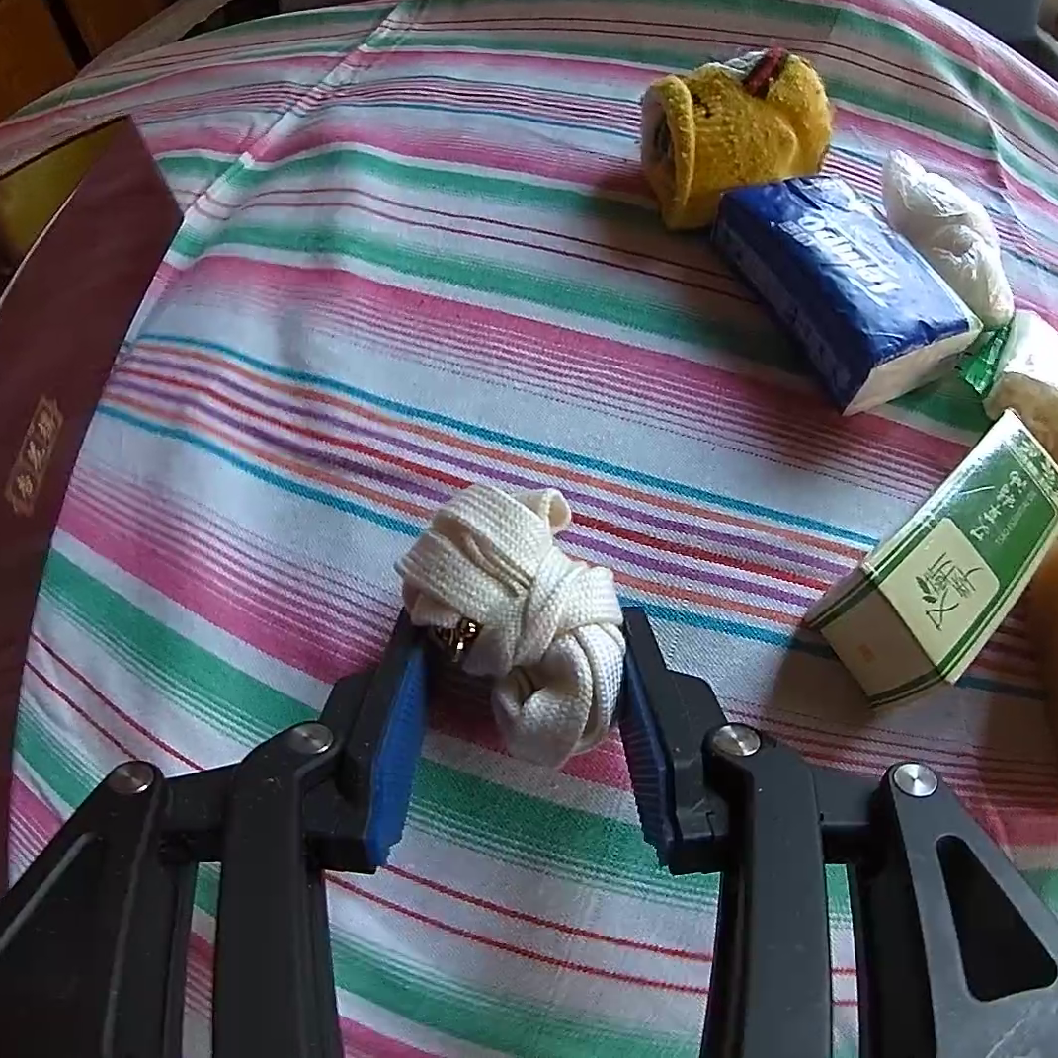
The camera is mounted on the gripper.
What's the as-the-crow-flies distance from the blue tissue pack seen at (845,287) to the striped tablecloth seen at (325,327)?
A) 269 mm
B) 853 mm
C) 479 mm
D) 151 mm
D)
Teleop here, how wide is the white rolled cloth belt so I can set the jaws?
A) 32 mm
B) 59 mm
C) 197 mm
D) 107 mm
A)
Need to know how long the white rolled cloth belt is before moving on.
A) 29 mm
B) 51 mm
B)
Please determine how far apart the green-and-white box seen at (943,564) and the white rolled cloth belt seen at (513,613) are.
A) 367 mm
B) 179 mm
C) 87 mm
C)
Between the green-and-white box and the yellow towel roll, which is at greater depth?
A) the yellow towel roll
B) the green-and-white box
A)
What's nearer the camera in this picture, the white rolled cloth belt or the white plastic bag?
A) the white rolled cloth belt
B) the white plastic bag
A)
